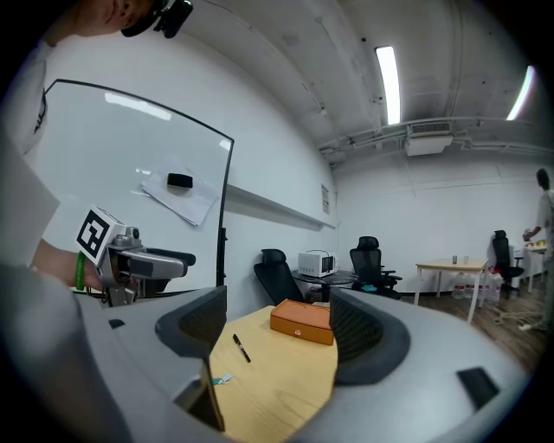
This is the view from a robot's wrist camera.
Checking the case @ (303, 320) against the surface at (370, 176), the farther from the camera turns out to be the surface at (370, 176).
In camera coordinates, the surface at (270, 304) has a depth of 129 centimeters.
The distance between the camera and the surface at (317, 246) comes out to 228 centimeters.
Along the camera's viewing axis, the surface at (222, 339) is 35 centimeters out.
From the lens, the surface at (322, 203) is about 225 centimeters away.
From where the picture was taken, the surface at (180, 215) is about 50 centimeters away.
